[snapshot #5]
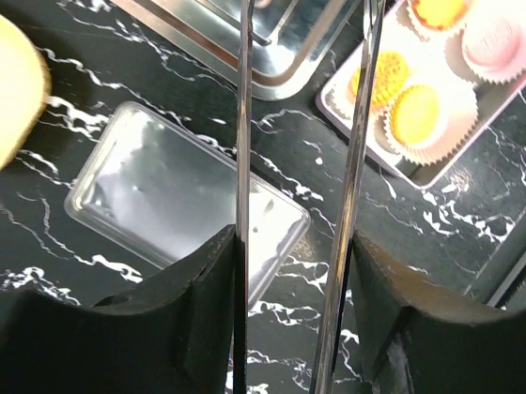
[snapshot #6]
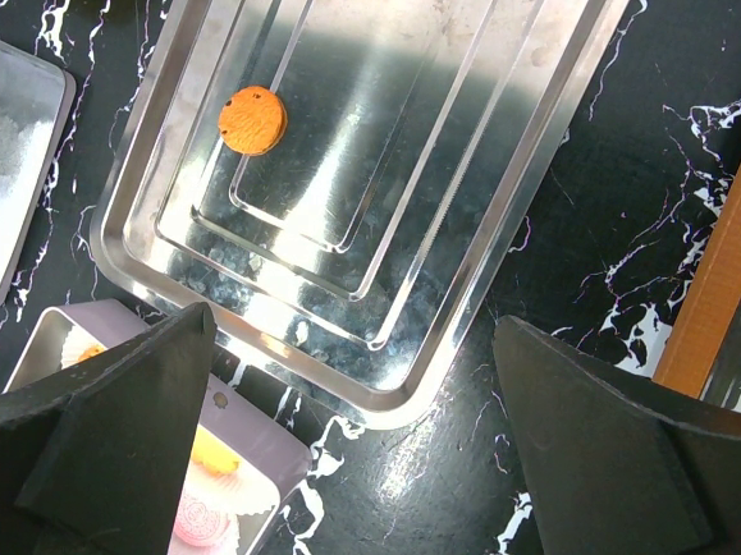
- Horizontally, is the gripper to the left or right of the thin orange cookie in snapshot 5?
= left
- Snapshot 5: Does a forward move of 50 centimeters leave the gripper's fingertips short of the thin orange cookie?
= Nope.
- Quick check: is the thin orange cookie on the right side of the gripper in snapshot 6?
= Nope.
